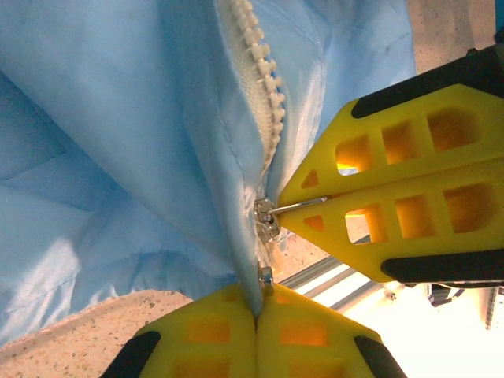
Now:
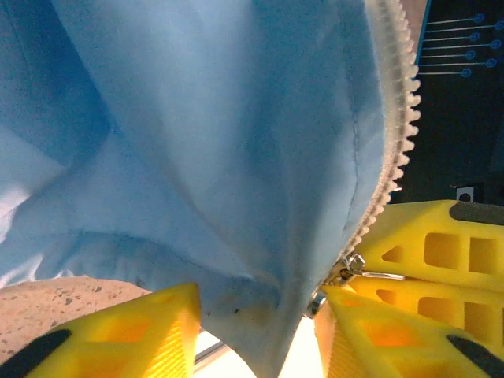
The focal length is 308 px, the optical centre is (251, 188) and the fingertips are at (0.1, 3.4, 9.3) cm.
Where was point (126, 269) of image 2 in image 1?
[173, 280]
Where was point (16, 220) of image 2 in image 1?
[86, 255]
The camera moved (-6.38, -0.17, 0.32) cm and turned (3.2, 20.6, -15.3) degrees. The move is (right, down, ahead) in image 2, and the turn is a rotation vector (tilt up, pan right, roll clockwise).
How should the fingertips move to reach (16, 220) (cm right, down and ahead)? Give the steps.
In image 1: (86, 255)
Lens distortion: small
Corrected for the turn = (86, 255) rotated by (-3.2, -20.6, 15.3) degrees = (-125, 219)
Shift in x = -125 - 16 = -141 px
Pixels from centre = -125 - 251 = -376 px
Depth = (focal length * move right - pixels from centre * move ahead) / shift = (308 * (-6.38) - (-376) * 0.32) / (-141) = (-1965.04 - (-120.32)) / (-141) = -1844.72 / (-141) = 13.1 cm
Right of the camera: about -10.2 cm
Down from the camera: about 1.4 cm
From the fingertips = (right, down, depth) - fingertips = (-10.2, 1.4, 13.1) - (0.1, 3.4, 9.3) = (-10.3, -2.0, 3.8) cm
Would the fingertips close on that exact spot? no
